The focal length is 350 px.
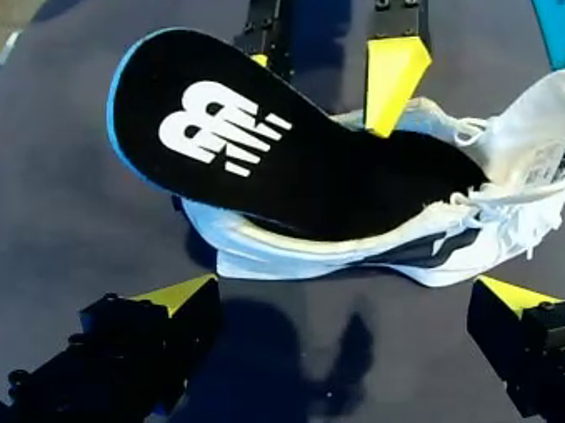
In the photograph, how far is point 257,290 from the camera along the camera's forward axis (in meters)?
0.246

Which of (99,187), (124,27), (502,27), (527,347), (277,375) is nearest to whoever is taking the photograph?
(527,347)

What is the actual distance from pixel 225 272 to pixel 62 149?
0.590 feet

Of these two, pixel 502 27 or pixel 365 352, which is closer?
pixel 365 352

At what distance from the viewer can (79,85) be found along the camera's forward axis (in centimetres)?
27.6

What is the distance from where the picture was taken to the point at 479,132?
6.84 inches

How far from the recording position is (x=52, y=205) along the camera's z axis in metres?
0.250

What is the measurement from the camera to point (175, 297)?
9.4 cm

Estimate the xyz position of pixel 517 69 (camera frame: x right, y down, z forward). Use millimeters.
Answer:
(265, -157, 309)

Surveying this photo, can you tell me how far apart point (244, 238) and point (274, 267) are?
5.2cm

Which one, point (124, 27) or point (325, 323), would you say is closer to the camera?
point (325, 323)

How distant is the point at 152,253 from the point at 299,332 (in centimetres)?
11.9

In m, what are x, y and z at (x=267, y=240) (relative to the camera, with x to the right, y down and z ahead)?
(-0.007, 0.014, 0.168)

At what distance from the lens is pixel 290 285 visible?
0.813 ft

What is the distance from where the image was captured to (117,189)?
0.843 feet

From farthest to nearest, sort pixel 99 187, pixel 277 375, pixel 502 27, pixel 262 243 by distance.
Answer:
pixel 502 27, pixel 99 187, pixel 277 375, pixel 262 243

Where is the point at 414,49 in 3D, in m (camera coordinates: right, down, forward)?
(0.050, -0.063, 0.119)

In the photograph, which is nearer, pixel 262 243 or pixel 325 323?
pixel 262 243

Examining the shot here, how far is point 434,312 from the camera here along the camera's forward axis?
0.245 meters

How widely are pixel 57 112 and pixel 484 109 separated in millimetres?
411

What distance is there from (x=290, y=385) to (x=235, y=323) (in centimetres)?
5.9

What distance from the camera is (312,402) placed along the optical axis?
0.228m

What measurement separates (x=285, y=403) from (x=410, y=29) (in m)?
0.243
